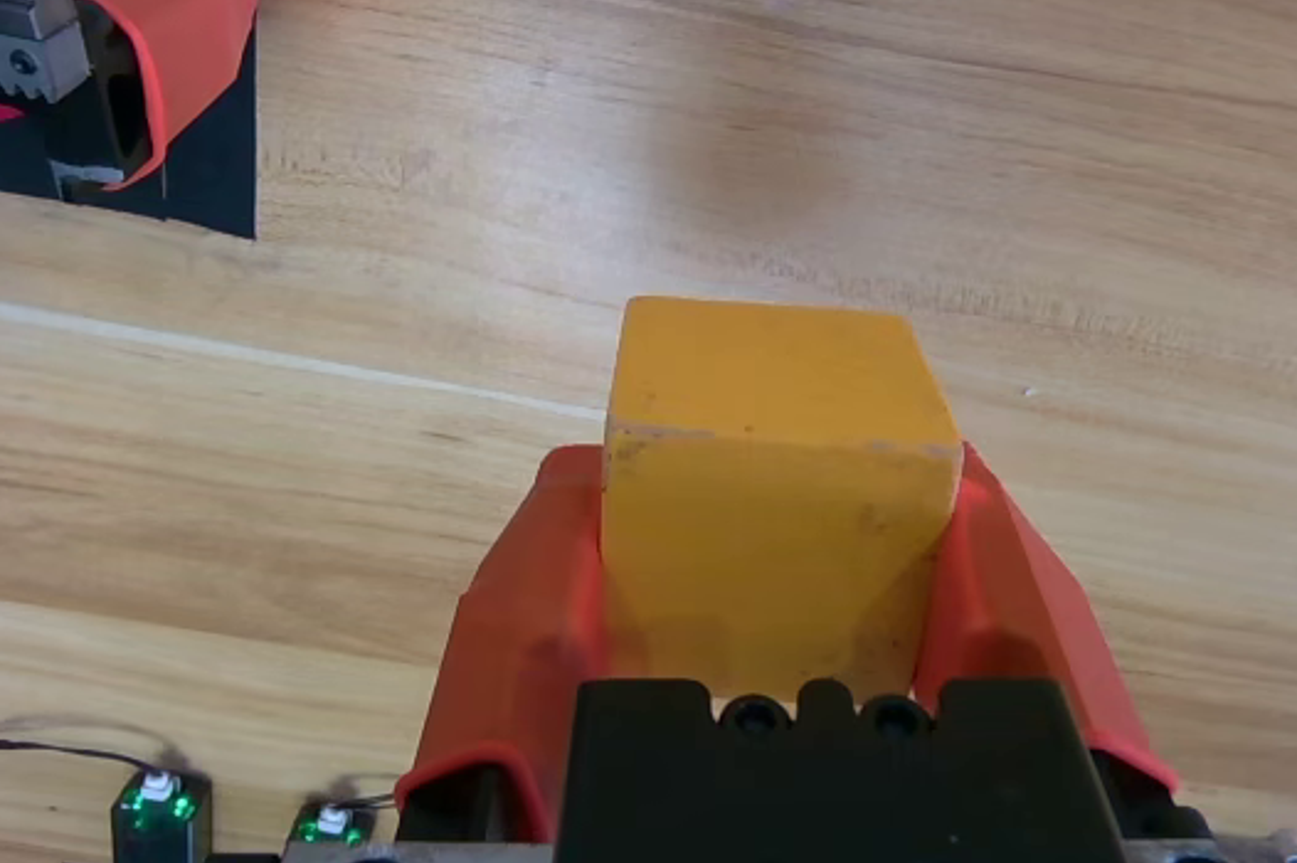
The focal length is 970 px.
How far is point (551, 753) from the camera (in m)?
0.093
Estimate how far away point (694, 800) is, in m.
0.072
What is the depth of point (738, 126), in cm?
20.9
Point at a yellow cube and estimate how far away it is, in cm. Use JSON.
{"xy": [782, 442], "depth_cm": 11.1}
